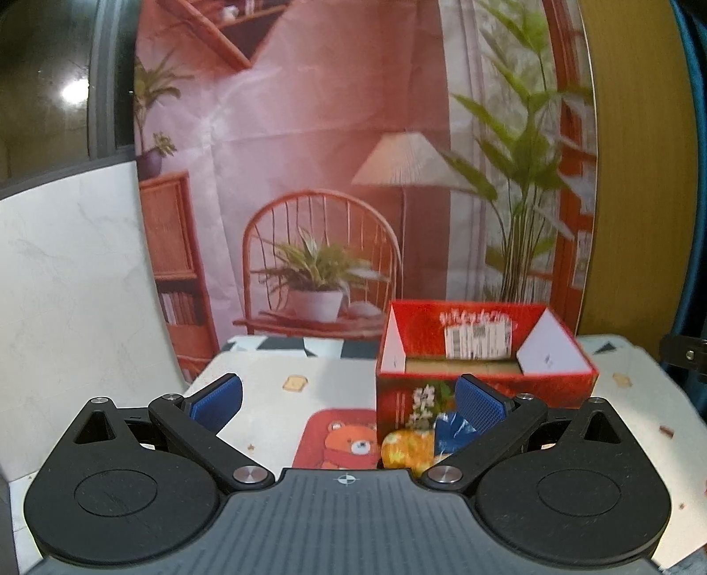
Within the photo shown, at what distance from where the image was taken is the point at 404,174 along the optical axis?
0.680m

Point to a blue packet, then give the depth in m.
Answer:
[449, 431], 0.393 m

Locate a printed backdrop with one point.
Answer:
[309, 177]

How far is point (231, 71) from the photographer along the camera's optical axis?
2.013 ft

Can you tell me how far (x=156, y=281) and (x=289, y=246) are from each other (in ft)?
1.505

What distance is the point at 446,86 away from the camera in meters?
0.582

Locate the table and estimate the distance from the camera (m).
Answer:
[274, 385], 0.619 m

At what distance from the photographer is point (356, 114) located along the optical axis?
638 millimetres

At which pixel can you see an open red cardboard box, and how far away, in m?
[534, 385], 0.352 m

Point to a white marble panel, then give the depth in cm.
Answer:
[66,288], 71.3 cm

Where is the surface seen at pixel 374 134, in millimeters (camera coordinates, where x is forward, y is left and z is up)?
(653, -54, 349)

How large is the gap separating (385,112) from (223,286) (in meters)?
0.600

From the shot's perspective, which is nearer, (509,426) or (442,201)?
(509,426)

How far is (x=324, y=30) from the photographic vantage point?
0.555 metres

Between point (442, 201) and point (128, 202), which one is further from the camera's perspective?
point (128, 202)

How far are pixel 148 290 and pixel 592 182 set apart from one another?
140.0 cm

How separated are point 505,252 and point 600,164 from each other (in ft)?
1.130

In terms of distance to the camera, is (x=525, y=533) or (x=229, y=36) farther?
(x=229, y=36)

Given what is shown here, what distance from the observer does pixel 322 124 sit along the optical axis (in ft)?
2.148

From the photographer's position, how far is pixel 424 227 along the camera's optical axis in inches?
28.53

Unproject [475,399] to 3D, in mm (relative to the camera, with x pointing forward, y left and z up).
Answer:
(117, -49, -40)

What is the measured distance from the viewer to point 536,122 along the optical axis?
572 mm
